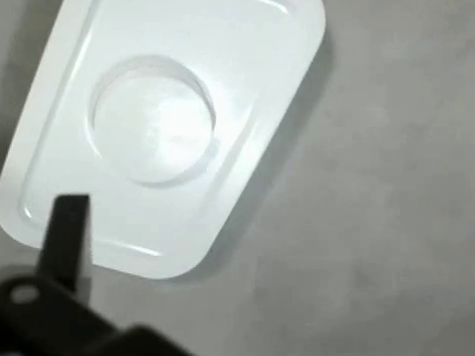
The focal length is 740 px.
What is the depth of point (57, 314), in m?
0.109
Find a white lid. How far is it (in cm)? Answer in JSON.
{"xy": [187, 32], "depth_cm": 31.3}
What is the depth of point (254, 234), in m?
0.392
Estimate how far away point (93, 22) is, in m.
0.307
